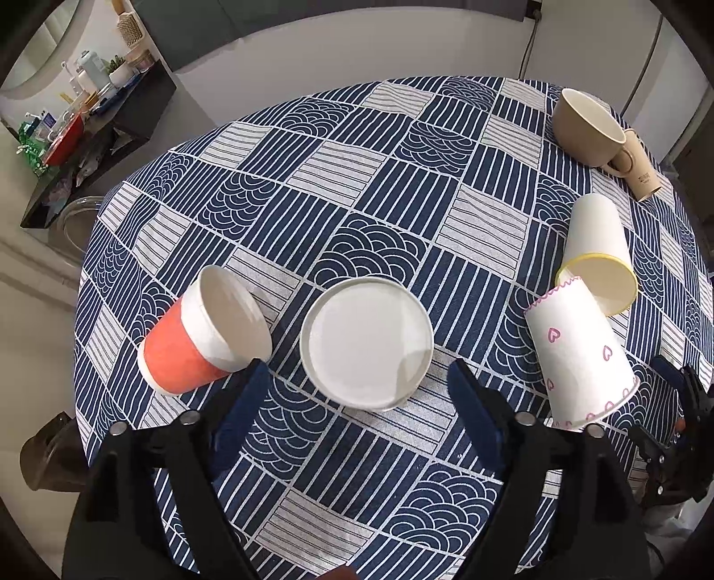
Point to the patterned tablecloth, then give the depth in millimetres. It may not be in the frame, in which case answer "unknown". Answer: (x=357, y=188), 238 millimeters
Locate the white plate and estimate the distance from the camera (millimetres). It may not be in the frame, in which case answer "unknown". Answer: (x=367, y=342), 105 millimeters
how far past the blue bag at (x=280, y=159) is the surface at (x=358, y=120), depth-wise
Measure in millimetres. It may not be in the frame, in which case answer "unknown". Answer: unknown
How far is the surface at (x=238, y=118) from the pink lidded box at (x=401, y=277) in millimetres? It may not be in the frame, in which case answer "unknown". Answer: unknown
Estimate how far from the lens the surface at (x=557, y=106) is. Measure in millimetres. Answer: 205
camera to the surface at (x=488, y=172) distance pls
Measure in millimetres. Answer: 233
